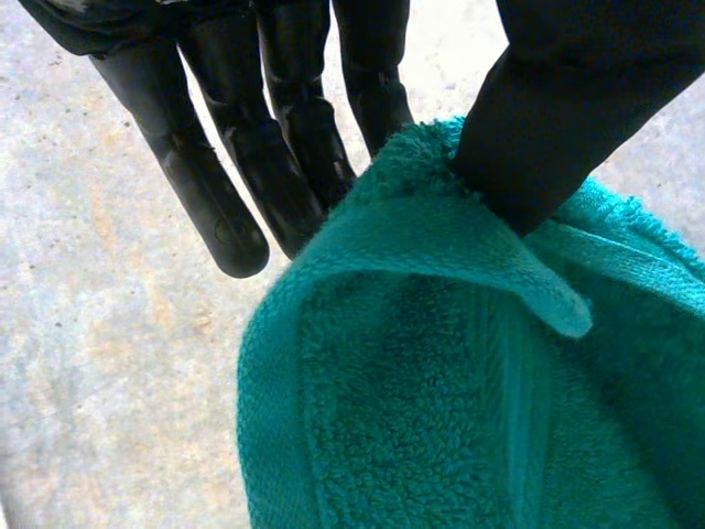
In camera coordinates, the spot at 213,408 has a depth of 662 millimetres.
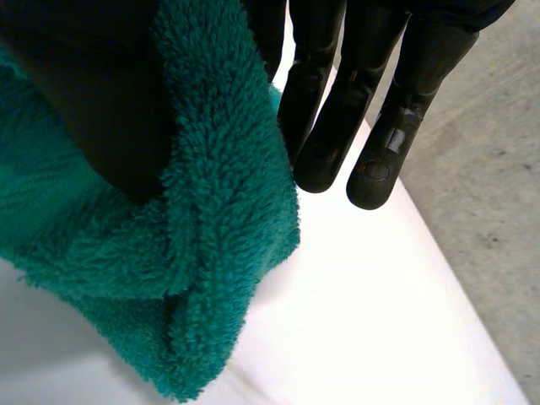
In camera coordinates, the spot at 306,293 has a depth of 213 millimetres.
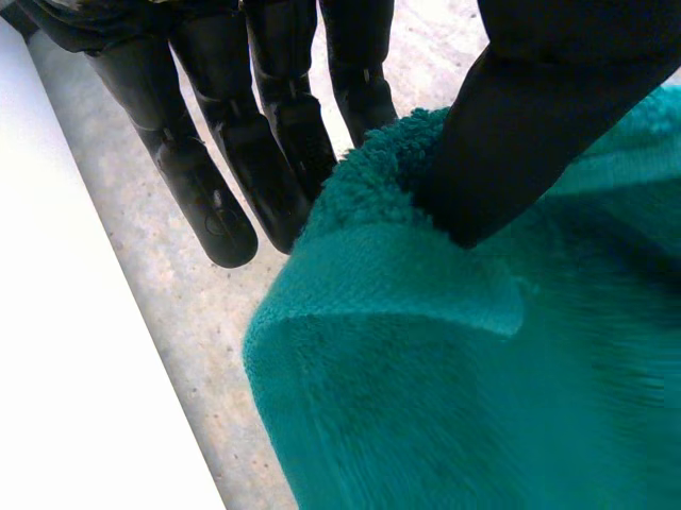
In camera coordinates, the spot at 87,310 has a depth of 588 millimetres.
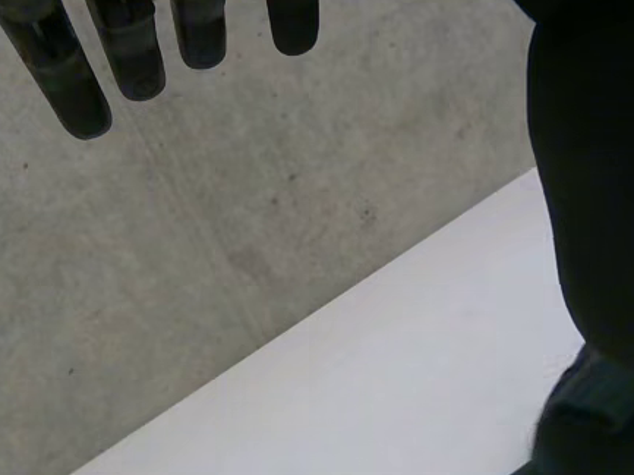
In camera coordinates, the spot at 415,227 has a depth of 828 millimetres.
